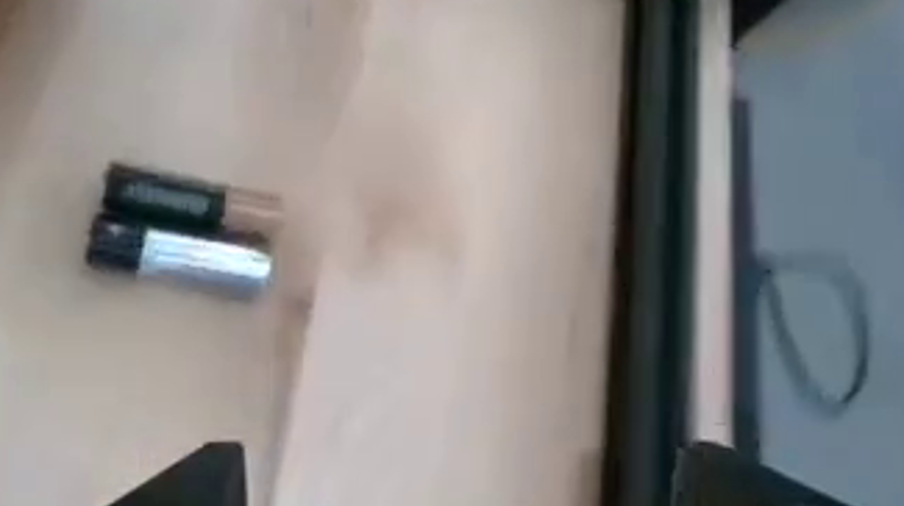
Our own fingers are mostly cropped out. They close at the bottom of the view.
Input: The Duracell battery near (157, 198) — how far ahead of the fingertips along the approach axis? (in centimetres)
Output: 14.5 cm
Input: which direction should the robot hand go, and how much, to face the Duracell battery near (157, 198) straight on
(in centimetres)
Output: left: 6.9 cm, up: 0.3 cm
